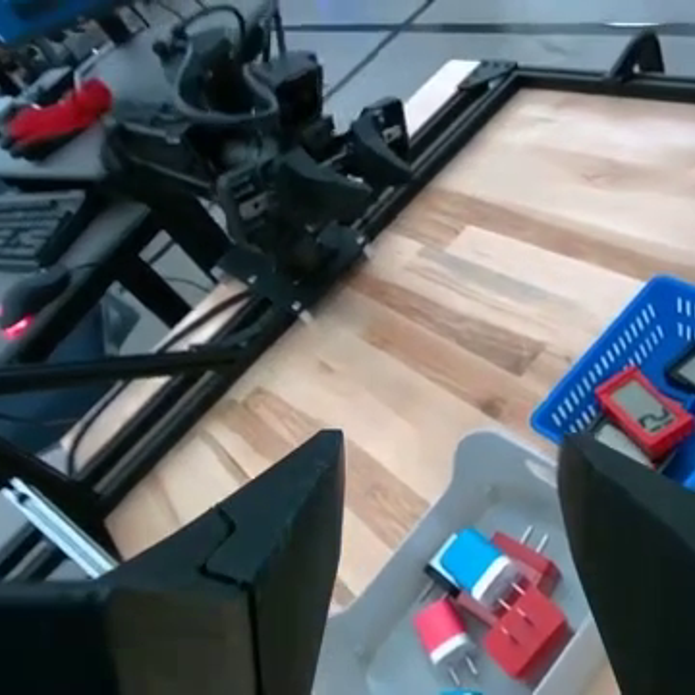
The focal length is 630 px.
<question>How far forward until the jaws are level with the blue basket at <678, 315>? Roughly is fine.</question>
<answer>Close to 36 centimeters.</answer>
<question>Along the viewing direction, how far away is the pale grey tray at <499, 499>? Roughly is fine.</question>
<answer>Estimated at 47 centimeters.</answer>
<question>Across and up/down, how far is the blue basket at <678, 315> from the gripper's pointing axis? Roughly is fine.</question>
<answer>You'd move 20 centimeters right and 8 centimeters down.</answer>
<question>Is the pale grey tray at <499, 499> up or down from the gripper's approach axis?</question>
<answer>You'd move down.</answer>
